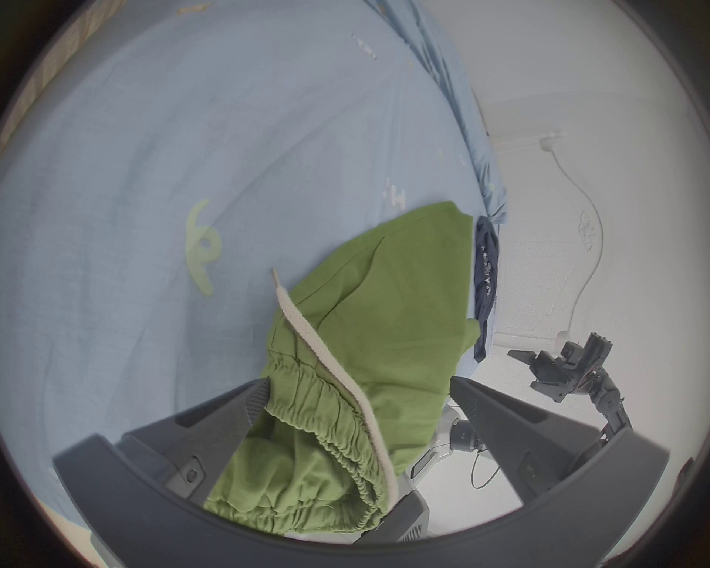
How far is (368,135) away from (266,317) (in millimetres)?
206

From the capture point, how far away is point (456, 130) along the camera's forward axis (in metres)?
0.427

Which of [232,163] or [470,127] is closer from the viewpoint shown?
[232,163]

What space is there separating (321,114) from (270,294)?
6.26 inches

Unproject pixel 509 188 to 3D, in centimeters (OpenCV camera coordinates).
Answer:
(97.8, -60.6, 92.9)

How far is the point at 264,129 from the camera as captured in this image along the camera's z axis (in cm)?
10.3

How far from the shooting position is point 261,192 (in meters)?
0.110

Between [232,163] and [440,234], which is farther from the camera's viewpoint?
[440,234]

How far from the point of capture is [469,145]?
490 millimetres

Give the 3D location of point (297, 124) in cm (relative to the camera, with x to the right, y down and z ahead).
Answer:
(-4.5, -12.5, 11.9)

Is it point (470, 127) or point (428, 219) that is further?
point (470, 127)

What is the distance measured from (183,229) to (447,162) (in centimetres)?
46.4

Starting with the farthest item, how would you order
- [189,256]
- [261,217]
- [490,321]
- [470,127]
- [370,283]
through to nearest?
1. [490,321]
2. [470,127]
3. [370,283]
4. [261,217]
5. [189,256]

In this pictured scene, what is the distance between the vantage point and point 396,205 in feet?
0.706

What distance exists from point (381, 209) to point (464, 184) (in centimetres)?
41.5

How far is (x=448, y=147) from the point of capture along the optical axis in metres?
0.365

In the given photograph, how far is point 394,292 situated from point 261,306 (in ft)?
0.375

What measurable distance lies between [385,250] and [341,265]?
58 millimetres

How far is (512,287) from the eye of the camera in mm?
904

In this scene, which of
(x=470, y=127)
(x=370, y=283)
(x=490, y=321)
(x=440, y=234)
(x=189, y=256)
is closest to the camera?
(x=189, y=256)

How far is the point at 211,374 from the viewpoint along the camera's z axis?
0.093 metres

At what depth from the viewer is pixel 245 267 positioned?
0.108 metres

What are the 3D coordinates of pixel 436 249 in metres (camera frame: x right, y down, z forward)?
(0.099, -0.043, 0.222)
